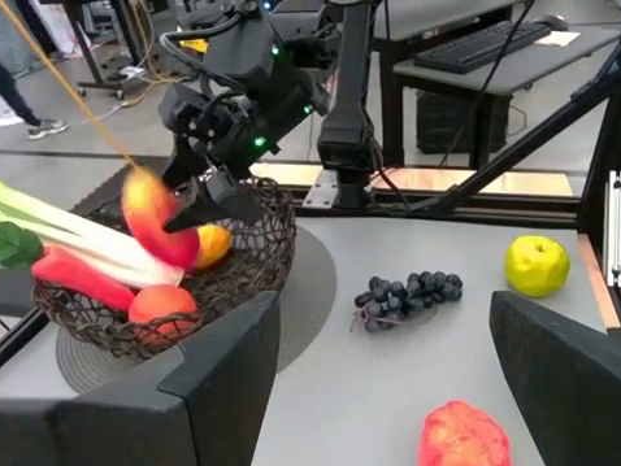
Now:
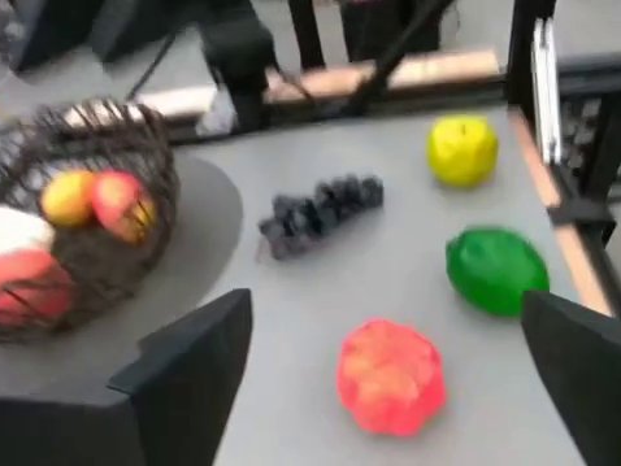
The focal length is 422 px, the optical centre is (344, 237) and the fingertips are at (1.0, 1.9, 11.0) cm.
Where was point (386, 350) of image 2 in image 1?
[465, 428]
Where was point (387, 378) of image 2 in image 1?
[466, 452]
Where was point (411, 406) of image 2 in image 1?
out of view
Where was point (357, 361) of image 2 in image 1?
[440, 433]
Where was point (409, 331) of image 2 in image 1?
[485, 416]
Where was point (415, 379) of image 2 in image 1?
[488, 458]
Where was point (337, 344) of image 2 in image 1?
[419, 418]
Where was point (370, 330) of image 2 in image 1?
[451, 409]
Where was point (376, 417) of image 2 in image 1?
out of view
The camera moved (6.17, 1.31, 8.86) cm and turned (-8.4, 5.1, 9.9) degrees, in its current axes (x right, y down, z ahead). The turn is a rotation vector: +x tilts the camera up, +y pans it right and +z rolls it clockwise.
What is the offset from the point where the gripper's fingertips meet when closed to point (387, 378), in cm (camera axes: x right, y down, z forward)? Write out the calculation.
Match in image 1: (466, 452)
Lens distortion: small
With the camera's turn undone = (466, 452) rotated by (8.4, -5.1, -9.9) degrees = (448, 357)
Shift in x = 448 − 387 = 61 px
Pixels from centre = 448 − 344 = 104 px
Depth = (focal length × move right − pixels from centre × move ahead) / shift = (422 × 6.17 − 104 × 8.86) / 61 = (2603.74 − 921.44) / 61 = 1682.3 / 61 = 27.6 cm
Right of the camera = (x − centre x) × depth / focal length = (387 − 344) × 27.6 / 422 = 2.8 cm
Down from the camera = (y − centre y) × depth / focal length = (378 − 237) × 27.6 / 422 = 9.2 cm
Offset = (right, down, depth) − fingertips = (2.8, 9.2, 27.6) − (1.0, 1.9, 11.0) = (1.8, 7.3, 16.6) cm
Is that point where the fingertips would close? no
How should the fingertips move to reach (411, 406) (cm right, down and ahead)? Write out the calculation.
Match in image 1: out of view, so can't triangulate
Depth ≈ 26.0 cm
Right of the camera = (x − centre x) × depth / focal length = (411 − 344) × 26.0 / 422 = 4.1 cm
Down from the camera = (y − centre y) × depth / focal length = (406 − 237) × 26.0 / 422 = 10.4 cm
Offset = (right, down, depth) − fingertips = (4.1, 10.4, 26.0) − (1.0, 1.9, 11.0) = (3.1, 8.5, 15.0) cm
Is that point where the fingertips would close? no
